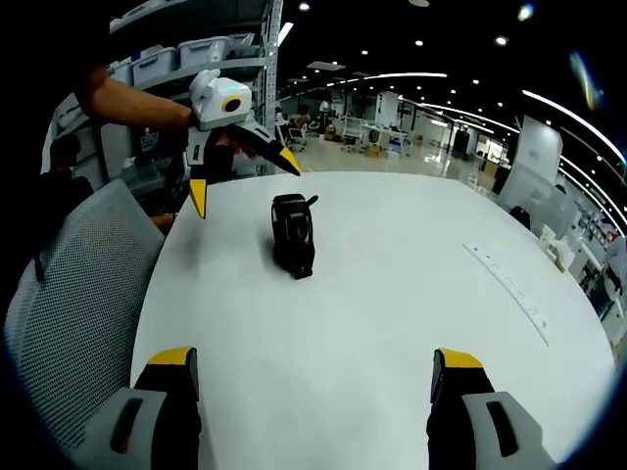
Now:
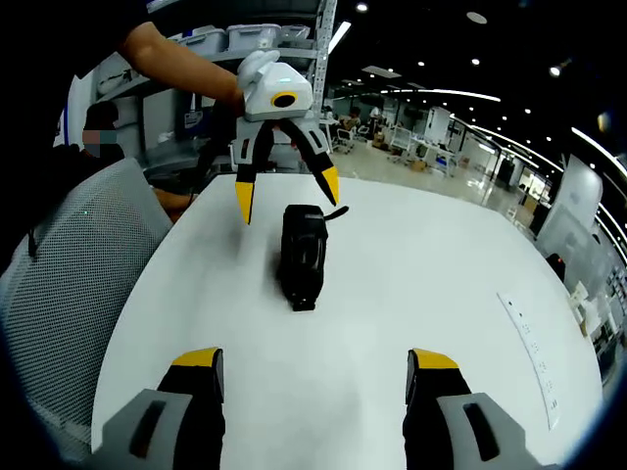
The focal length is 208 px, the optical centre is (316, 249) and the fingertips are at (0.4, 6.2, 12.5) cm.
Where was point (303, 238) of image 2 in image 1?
[294, 217]
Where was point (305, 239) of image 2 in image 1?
[296, 218]
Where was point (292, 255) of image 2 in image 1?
[287, 233]
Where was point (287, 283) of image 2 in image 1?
[285, 259]
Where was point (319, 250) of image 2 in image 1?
[308, 225]
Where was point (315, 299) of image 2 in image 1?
[311, 266]
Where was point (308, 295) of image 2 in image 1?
[305, 264]
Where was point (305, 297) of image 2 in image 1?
[303, 266]
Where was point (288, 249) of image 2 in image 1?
[283, 229]
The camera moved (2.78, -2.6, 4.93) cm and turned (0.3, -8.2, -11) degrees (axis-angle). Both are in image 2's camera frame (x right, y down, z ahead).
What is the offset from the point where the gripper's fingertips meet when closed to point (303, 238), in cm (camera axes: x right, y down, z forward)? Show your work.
Same point in image 1: (294, 217)
Lens distortion: small
Corrected for the turn = (294, 217) rotated by (-0.3, 8.2, 11) degrees = (330, 217)
Disparity in x = 330 - 303 = 27 px
Pixels from centre = 330 - 316 = 14 px
Depth = (focal length · move right - pixels from centre · move ahead) / disparity = (208 · 2.78 - 14 · 4.93) / 27 = (578.24 - 69.02) / 27 = 509.22 / 27 = 18.9 cm
Right of the camera = (x - centre x) · depth / focal length = (303 - 316) · 18.9 / 208 = -1.2 cm
Down from the camera = (y - centre y) · depth / focal length = (238 - 249) · 18.9 / 208 = -1.0 cm
Offset = (right, down, depth) - fingertips = (-1.2, -1.0, 18.9) - (0.4, 6.2, 12.5) = (-1.6, -7.2, 6.4) cm
Between the fingers? no
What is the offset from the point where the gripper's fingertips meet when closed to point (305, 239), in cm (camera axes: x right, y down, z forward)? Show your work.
Same point in image 1: (296, 218)
Lens distortion: small
Corrected for the turn = (296, 218) rotated by (-0.3, 8.2, 11) degrees = (332, 219)
Disparity in x = 332 - 305 = 27 px
Pixels from centre = 332 - 316 = 16 px
Depth = (focal length · move right - pixels from centre · move ahead) / disparity = (208 · 2.78 - 16 · 4.93) / 27 = (578.24 - 78.88) / 27 = 499.36 / 27 = 18.5 cm
Right of the camera = (x - centre x) · depth / focal length = (305 - 316) · 18.5 / 208 = -1.0 cm
Down from the camera = (y - centre y) · depth / focal length = (239 - 249) · 18.5 / 208 = -0.9 cm
Offset = (right, down, depth) - fingertips = (-1.0, -0.9, 18.5) - (0.4, 6.2, 12.5) = (-1.4, -7.1, 6.0) cm
Between the fingers? no
